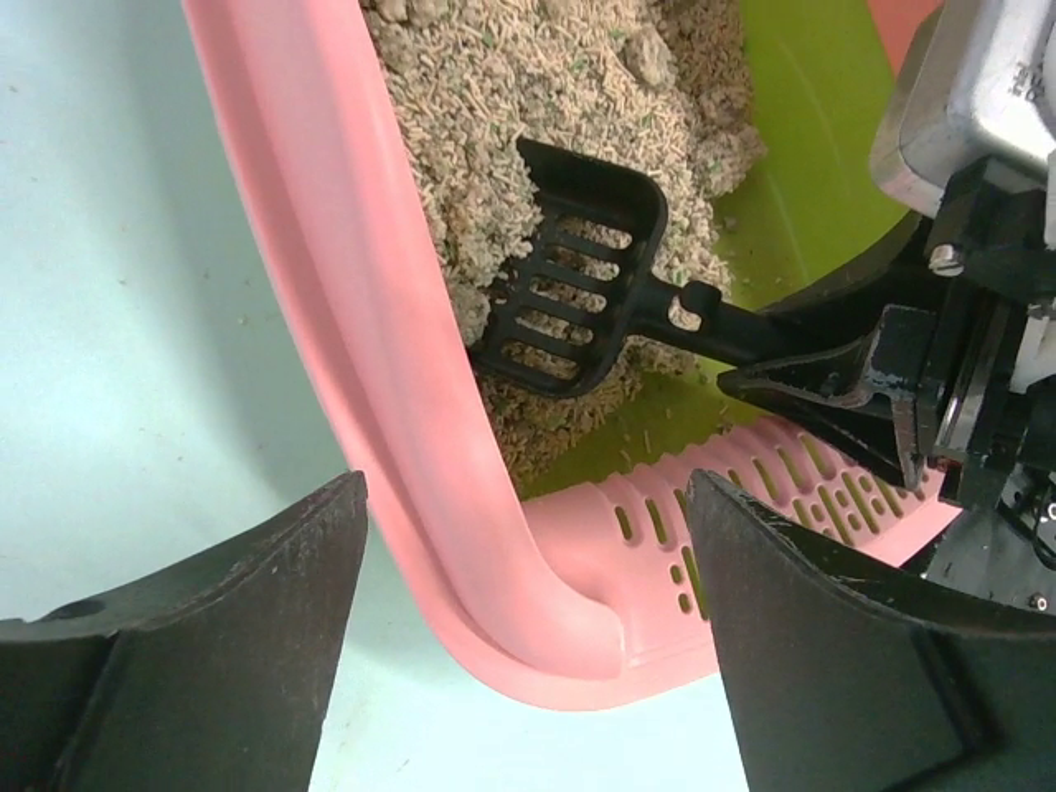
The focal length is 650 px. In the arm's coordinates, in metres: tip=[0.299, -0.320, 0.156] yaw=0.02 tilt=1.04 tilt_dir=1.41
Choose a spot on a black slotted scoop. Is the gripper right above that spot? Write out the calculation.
Black slotted scoop: pixel (570, 301)
Where the gripper would land: (492, 479)
Error right in the picture ≈ 0.054 m
Error up in the picture ≈ 0.079 m
Picture right, in the arm's axes = (cos(yaw), sin(yaw)) = (cos(0.02), sin(0.02)) = (1.000, 0.020)
Picture up, in the arm's axes = (-sin(yaw), cos(yaw)) = (-0.020, 1.000)
Move = error right × picture right + error up × picture up = 0.054 × (1.000, 0.020) + 0.079 × (-0.020, 1.000) = (0.052, 0.080) m
Goal = tip + move = (0.299, -0.320) + (0.052, 0.080) = (0.351, -0.240) m
Distance to move = √(0.052² + 0.080²) = 0.095 m
Lined up (within 0.02 m)? 0.095 ≥ 0.02, so no
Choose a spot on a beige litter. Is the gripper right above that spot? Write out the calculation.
Beige litter: pixel (636, 83)
Where the gripper would land: (492, 479)
Error right in the picture ≈ 0.087 m
Error up in the picture ≈ 0.185 m
Picture right, in the arm's axes = (cos(yaw), sin(yaw)) = (cos(0.02), sin(0.02)) = (1.000, 0.020)
Picture up, in the arm's axes = (-sin(yaw), cos(yaw)) = (-0.020, 1.000)
Move = error right × picture right + error up × picture up = 0.087 × (1.000, 0.020) + 0.185 × (-0.020, 1.000) = (0.083, 0.187) m
Goal = tip + move = (0.299, -0.320) + (0.083, 0.187) = (0.382, -0.133) m
Distance to move = √(0.083² + 0.187²) = 0.205 m
Lined up (within 0.02 m)? 0.205 ≥ 0.02, so no
